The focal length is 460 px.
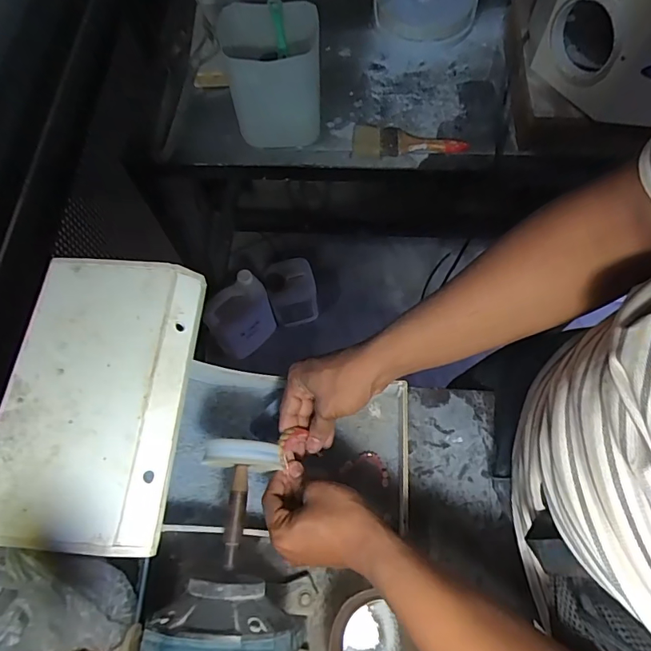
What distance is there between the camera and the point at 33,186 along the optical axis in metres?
0.95

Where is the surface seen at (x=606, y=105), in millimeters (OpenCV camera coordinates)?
(425, -333, 690)

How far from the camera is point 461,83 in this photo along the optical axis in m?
0.88

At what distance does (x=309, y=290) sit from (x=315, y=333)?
7.38 inches

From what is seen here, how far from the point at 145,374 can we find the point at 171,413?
0.03 metres

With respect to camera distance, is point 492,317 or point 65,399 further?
point 492,317

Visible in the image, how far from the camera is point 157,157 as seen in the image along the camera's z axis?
2.540ft

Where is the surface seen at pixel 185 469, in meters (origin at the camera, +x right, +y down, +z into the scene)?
(-0.173, 0.178, 0.565)

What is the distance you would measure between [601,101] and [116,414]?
786 mm

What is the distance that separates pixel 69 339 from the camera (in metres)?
0.31

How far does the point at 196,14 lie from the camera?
93.4 cm

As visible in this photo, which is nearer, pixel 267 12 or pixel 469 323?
pixel 469 323

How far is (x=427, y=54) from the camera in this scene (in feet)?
2.94

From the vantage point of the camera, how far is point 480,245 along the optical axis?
1442 millimetres

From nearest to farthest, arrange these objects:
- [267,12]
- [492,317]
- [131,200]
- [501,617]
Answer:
[501,617]
[492,317]
[267,12]
[131,200]

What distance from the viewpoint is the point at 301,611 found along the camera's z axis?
0.51 m

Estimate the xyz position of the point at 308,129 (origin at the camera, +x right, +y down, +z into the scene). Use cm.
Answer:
(-3.3, -37.0, 86.4)

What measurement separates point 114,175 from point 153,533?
0.92m

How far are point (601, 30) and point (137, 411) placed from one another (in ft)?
2.46

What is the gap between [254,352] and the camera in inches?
53.77

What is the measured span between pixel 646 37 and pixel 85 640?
3.197ft

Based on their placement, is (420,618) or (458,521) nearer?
(420,618)

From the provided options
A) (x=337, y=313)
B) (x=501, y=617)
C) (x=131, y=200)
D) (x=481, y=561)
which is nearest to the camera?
(x=501, y=617)
